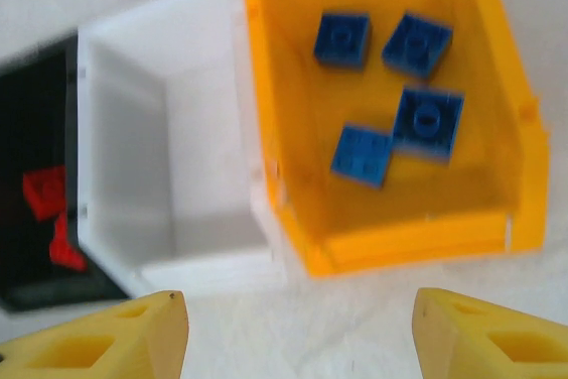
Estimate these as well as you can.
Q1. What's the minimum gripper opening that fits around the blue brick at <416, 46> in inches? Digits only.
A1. 1.3

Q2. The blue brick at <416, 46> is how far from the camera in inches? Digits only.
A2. 9.4

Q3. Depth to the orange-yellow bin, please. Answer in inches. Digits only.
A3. 10.7

